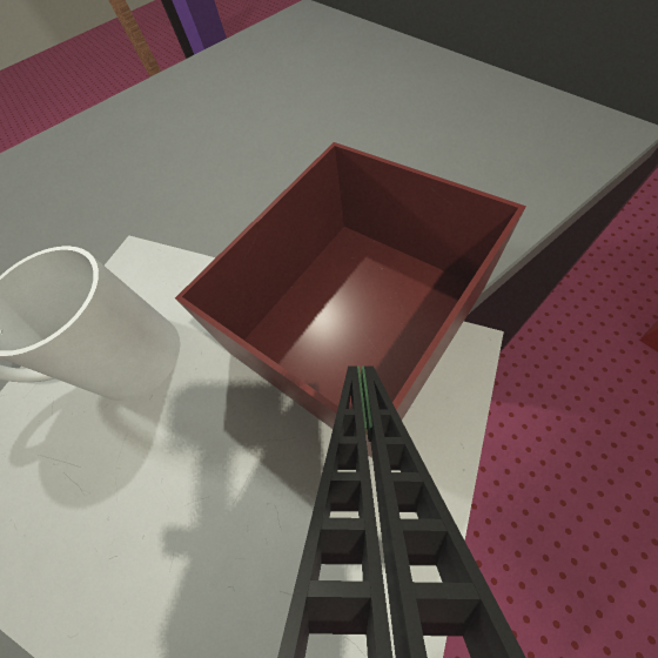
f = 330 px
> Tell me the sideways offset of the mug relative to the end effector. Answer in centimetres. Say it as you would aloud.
Left: fifteen centimetres.
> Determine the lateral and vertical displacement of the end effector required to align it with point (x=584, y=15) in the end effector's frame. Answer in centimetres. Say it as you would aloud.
Right: twenty-three centimetres / up: eighteen centimetres.
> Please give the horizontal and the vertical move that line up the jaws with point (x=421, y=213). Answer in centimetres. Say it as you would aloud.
Right: five centimetres / up: three centimetres.
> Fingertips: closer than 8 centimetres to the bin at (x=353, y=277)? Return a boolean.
False
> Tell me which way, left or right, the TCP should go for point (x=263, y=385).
Left.
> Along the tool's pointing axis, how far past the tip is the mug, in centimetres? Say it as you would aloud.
Seven centimetres.
